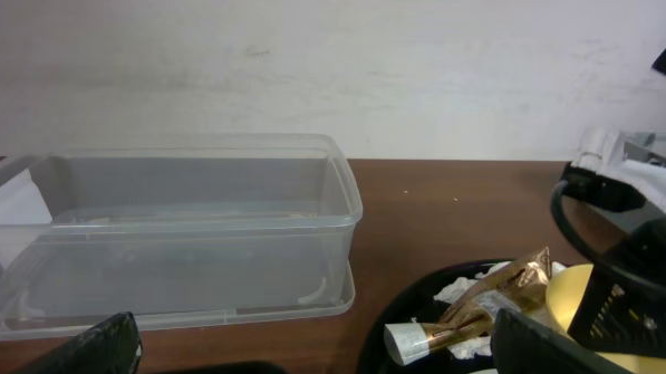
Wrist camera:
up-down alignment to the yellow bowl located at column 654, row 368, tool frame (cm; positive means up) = -12.0
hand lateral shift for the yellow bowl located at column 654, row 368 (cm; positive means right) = 21.0
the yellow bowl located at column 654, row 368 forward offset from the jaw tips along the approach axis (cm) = 8.6
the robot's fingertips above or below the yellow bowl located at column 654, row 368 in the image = above
